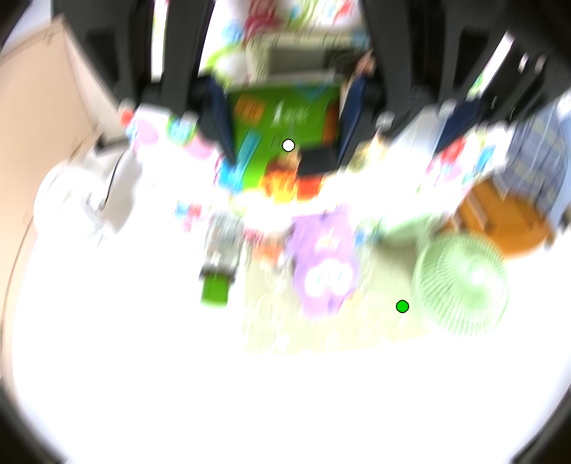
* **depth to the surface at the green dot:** 45.7 cm
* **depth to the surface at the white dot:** 9.9 cm
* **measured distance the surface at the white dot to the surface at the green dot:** 52.1 cm
